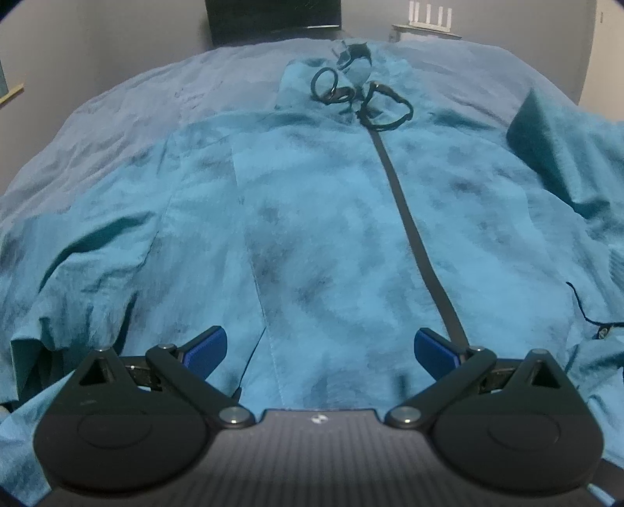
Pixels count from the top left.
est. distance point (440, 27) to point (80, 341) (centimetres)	226.7
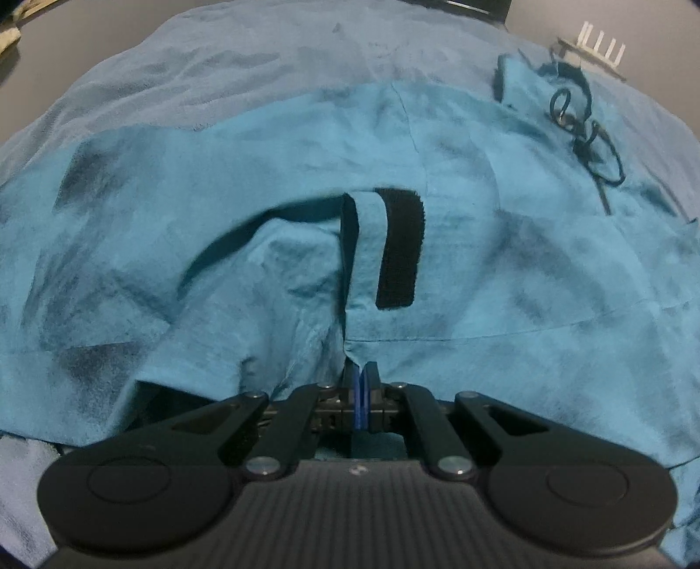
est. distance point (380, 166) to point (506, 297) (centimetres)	11.8
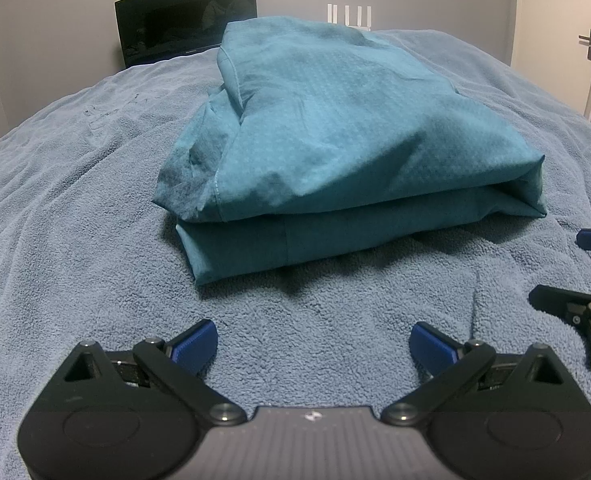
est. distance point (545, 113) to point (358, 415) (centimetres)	70.9
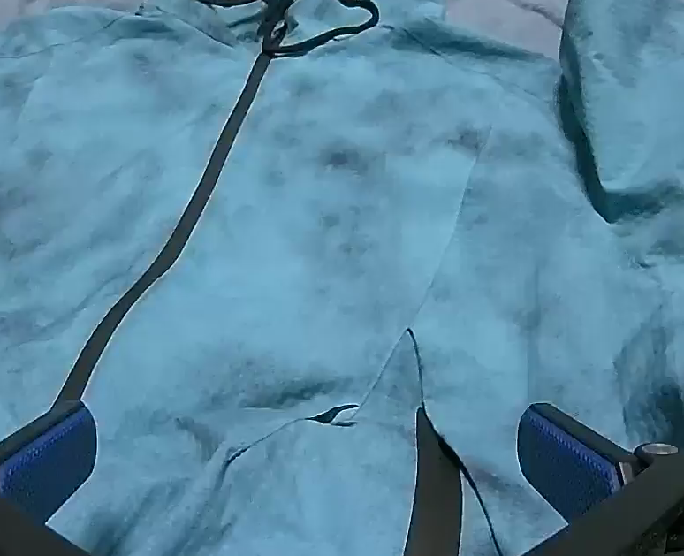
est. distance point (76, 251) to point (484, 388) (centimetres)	25.6
